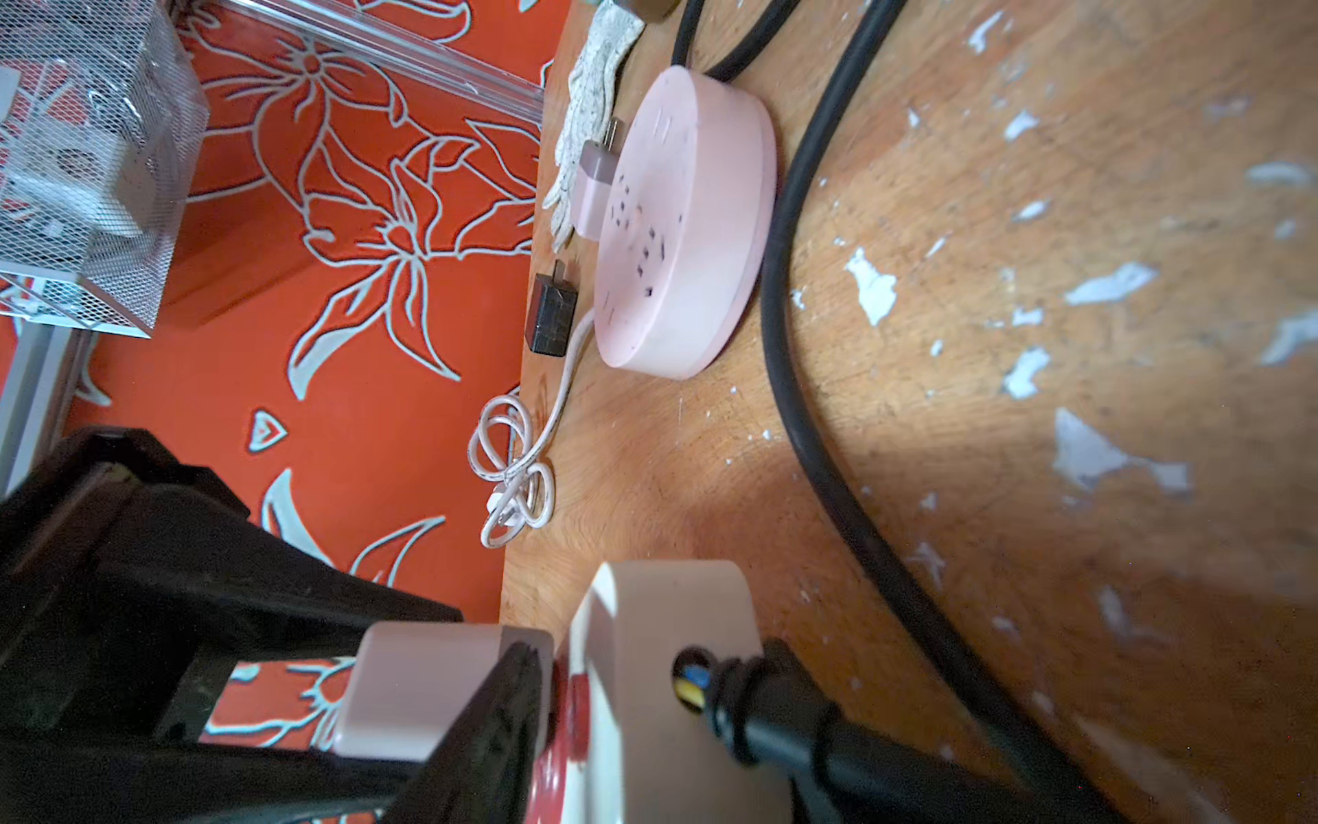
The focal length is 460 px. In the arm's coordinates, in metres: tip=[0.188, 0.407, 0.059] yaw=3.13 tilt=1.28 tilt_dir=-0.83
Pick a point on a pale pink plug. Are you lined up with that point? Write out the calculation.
Pale pink plug: at (421, 686)
Going straight down, the gripper lands at: (647, 665)
Error right in the picture ≈ -0.025 m
Error up in the picture ≈ -0.006 m
Picture right, in the arm's axes = (cos(yaw), sin(yaw)) = (cos(3.13), sin(3.13)) = (-1.000, 0.012)
Picture up, in the arm's axes = (-sin(yaw), cos(yaw)) = (-0.012, -1.000)
Move = error right · picture right + error up · picture up = -0.025 · (-1.000, 0.012) + (-0.006) · (-0.012, -1.000) = (0.025, 0.006) m
Target = tip + move = (0.188, 0.407) + (0.025, 0.006) = (0.213, 0.413) m
Length of the move = √(0.025² + 0.006²) = 0.026 m
Lined up (within 0.02 m)? 0.026 ≥ 0.02, so no
